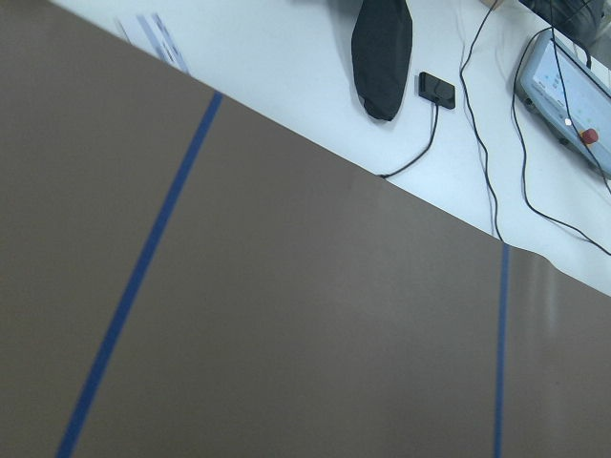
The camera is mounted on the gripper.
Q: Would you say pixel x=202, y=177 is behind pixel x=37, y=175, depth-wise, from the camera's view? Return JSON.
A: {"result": true}
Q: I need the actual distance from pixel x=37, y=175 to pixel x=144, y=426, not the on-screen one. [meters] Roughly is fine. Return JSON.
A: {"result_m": 0.22}
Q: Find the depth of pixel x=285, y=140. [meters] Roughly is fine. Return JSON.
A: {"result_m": 0.47}
